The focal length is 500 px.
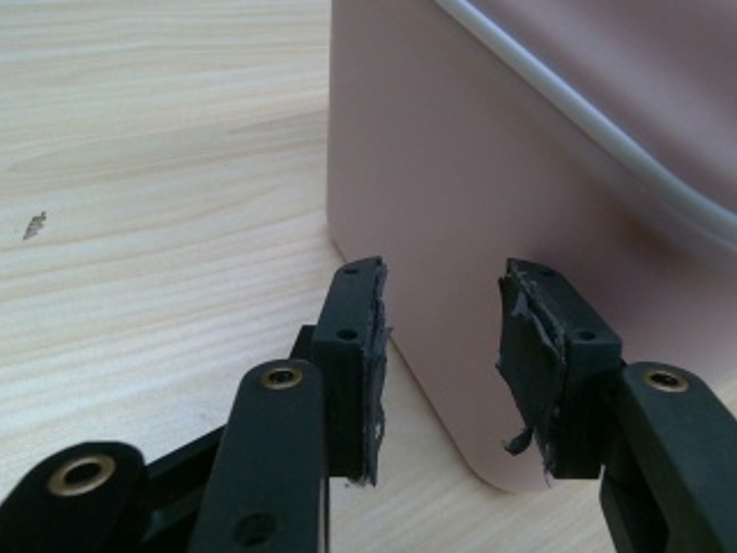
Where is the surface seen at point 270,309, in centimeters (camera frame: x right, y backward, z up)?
(-3.9, -20.1, -1.3)

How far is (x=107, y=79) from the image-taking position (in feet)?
0.928

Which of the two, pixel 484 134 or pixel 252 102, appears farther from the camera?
pixel 252 102

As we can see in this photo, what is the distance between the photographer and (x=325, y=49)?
0.329m

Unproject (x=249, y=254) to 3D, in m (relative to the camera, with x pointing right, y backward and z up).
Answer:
(-0.050, -0.217, 0.009)

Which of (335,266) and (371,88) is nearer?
(371,88)

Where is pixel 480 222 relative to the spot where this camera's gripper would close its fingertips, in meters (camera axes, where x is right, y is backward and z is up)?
(0.008, -0.002, 0.019)

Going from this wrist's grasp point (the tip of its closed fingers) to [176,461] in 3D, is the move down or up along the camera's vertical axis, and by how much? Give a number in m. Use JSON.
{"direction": "down", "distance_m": 0.018}

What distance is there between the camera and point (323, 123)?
280 millimetres

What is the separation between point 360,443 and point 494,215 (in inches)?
2.18

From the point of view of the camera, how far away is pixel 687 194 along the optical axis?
6.5 cm

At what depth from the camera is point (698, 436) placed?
58 mm

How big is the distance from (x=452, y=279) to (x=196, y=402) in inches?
3.89

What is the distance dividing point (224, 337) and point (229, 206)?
0.070m

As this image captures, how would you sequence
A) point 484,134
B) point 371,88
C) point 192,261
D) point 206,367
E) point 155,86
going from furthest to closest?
1. point 155,86
2. point 192,261
3. point 206,367
4. point 371,88
5. point 484,134

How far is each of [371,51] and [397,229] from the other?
0.056 metres

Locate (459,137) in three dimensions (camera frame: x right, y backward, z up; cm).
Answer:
(2.0, -11.0, 3.1)

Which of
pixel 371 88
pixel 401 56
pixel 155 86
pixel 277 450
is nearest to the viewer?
pixel 277 450

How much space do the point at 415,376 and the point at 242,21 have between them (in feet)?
0.910

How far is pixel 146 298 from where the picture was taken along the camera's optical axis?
0.199 m

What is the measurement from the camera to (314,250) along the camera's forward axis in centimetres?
22.3

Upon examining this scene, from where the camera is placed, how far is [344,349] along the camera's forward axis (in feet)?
0.252

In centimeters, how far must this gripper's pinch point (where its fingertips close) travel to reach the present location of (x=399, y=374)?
8.4

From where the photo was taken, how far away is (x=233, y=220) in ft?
0.750

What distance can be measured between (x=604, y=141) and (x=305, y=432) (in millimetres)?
59

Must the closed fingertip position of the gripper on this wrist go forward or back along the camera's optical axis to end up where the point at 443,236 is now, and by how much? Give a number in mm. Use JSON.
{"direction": "forward", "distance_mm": 28}
